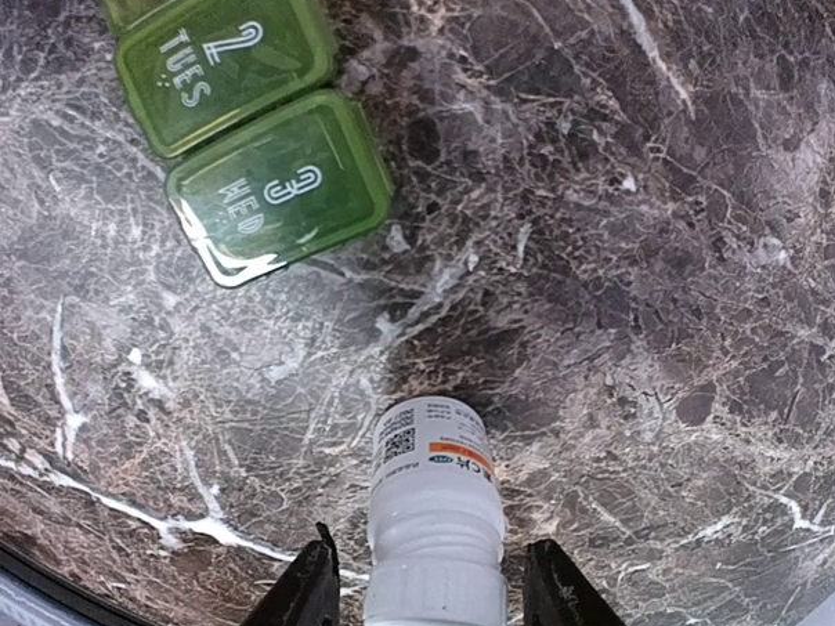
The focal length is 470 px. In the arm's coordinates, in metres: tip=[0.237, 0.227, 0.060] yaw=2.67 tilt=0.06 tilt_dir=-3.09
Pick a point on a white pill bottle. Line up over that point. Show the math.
White pill bottle: pixel (437, 525)
Spot straight below the gripper: (430, 563)
Error right in the picture ≈ 0.002 m
Error up in the picture ≈ 0.008 m
Picture right, in the arm's axes = (cos(yaw), sin(yaw)) = (cos(2.67), sin(2.67)) = (-0.891, 0.454)
Picture up, in the arm's axes = (-sin(yaw), cos(yaw)) = (-0.454, -0.891)
Move = error right × picture right + error up × picture up = 0.002 × (-0.891, 0.454) + 0.008 × (-0.454, -0.891) = (-0.005, -0.006) m
Target = tip + move = (0.237, 0.227) + (-0.005, -0.006) = (0.232, 0.221) m
Length of the move = √((-0.005)² + (-0.006)²) = 0.008 m
Lined up already (within 0.02 m)? 0.008 < 0.02, so yes
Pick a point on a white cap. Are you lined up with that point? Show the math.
White cap: pixel (425, 604)
Spot straight below the gripper: (430, 563)
Error right in the picture ≈ -0.002 m
Error up in the picture ≈ 0.006 m, after correcting for the viewing angle (in raw pixels, the point is below the landing spot)
Picture right, in the arm's axes = (cos(yaw), sin(yaw)) = (cos(2.67), sin(2.67)) = (-0.891, 0.454)
Picture up, in the arm's axes = (-sin(yaw), cos(yaw)) = (-0.454, -0.891)
Move = error right × picture right + error up × picture up = -0.002 × (-0.891, 0.454) + 0.006 × (-0.454, -0.891) = (-0.001, -0.006) m
Target = tip + move = (0.237, 0.227) + (-0.001, -0.006) = (0.236, 0.221) m
Length of the move = √((-0.001)² + (-0.006)²) = 0.006 m
Lined up (within 0.02 m)? 0.006 < 0.02, so yes
